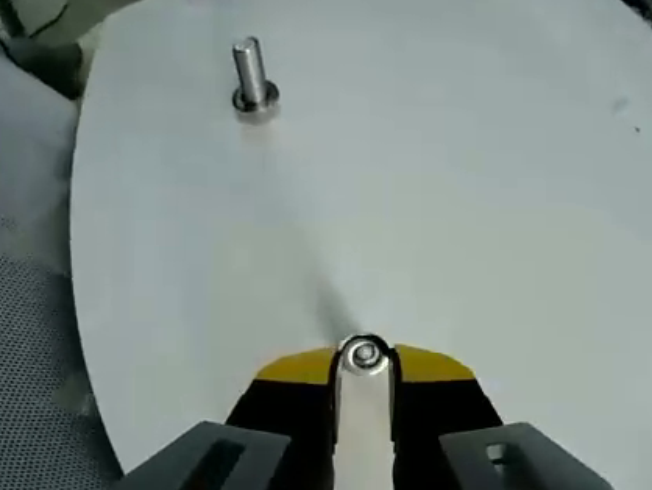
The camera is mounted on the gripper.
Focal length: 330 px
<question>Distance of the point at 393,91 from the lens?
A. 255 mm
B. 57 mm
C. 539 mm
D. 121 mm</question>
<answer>A. 255 mm</answer>
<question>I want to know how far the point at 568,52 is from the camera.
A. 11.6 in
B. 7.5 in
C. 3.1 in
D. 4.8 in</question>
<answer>A. 11.6 in</answer>
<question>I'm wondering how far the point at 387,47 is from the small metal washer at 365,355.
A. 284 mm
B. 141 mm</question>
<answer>A. 284 mm</answer>
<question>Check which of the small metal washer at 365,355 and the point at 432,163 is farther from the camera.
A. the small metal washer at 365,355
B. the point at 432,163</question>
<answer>B. the point at 432,163</answer>
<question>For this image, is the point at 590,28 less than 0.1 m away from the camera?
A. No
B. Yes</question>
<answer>A. No</answer>
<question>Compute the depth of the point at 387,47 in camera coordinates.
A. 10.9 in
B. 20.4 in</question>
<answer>A. 10.9 in</answer>
